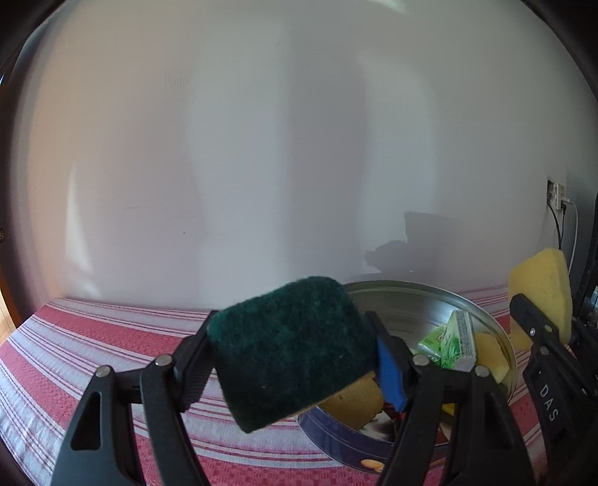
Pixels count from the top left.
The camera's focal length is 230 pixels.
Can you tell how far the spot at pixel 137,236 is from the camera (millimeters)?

309 mm

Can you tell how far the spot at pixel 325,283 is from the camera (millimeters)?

105 mm

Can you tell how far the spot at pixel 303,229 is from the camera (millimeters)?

307 mm

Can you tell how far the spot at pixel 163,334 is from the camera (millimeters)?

266 mm

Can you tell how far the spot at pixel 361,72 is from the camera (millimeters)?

225 mm

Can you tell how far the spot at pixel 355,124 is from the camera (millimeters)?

255 mm

